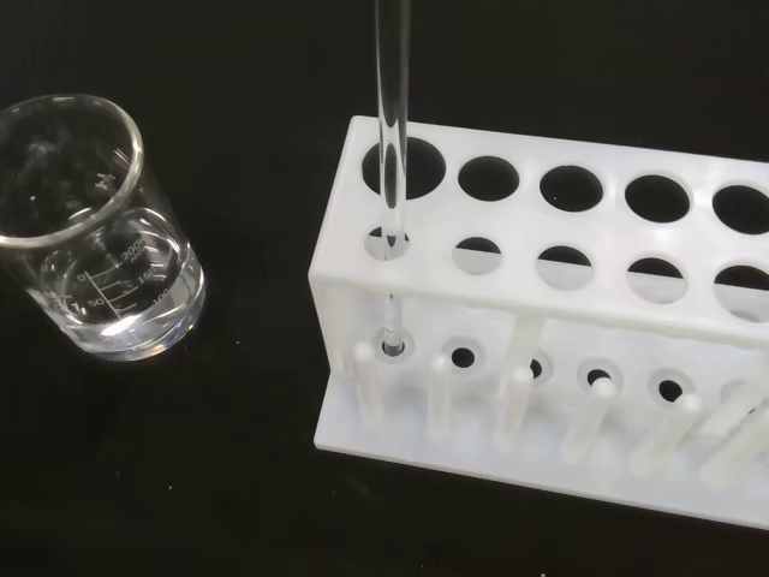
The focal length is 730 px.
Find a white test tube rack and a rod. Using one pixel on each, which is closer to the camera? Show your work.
White test tube rack: pixel (585, 427), depth ≈ 26.2 cm
Rod: pixel (393, 69), depth ≈ 18.4 cm
Compare the depths: 18.4 < 26.2
Closer: rod
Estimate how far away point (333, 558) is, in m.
0.28
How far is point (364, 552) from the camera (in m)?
0.28
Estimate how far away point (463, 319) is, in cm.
32.3
